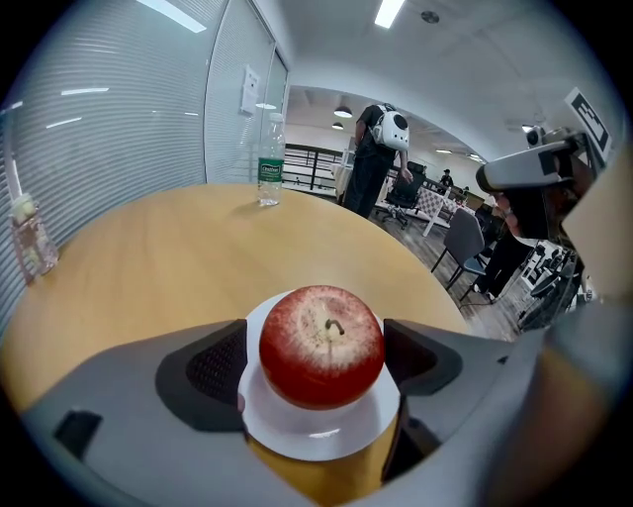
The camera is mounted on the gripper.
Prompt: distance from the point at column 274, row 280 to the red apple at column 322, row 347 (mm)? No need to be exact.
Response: 126 millimeters

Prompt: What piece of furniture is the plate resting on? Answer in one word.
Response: Table

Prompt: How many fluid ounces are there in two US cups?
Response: There are 16 US fluid ounces in two US cups.

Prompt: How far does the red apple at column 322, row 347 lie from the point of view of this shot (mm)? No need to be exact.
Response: 75 millimeters

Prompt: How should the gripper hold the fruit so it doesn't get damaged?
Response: Gently, around its sides

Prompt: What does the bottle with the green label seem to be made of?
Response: Clear plastic

